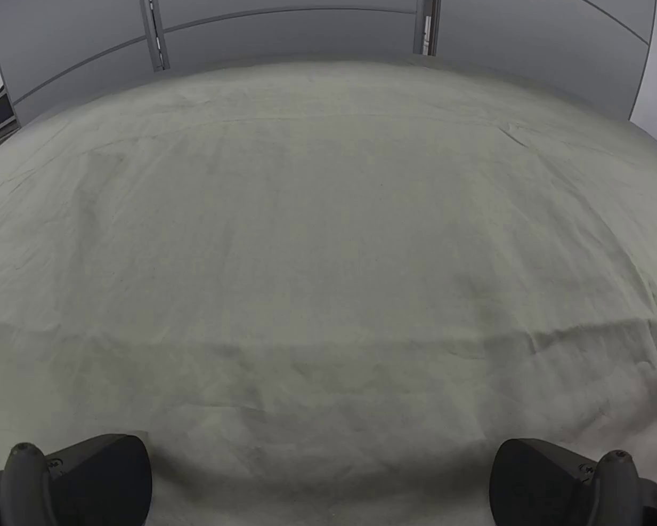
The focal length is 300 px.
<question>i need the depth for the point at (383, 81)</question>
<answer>It's roughly 0.327 metres from the lens.</answer>
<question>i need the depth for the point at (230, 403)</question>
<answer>It's roughly 0.079 metres from the lens.</answer>
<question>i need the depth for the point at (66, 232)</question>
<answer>It's roughly 0.136 metres from the lens.</answer>
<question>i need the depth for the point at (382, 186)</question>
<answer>It's roughly 0.153 metres from the lens.</answer>
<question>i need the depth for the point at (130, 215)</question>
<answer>It's roughly 0.142 metres from the lens.</answer>
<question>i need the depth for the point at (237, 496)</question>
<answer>It's roughly 0.061 metres from the lens.</answer>
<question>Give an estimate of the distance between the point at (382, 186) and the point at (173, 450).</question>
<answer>About 0.145 metres, straight-line.</answer>
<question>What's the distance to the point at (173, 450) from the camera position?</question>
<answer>It's roughly 0.067 metres from the lens.</answer>
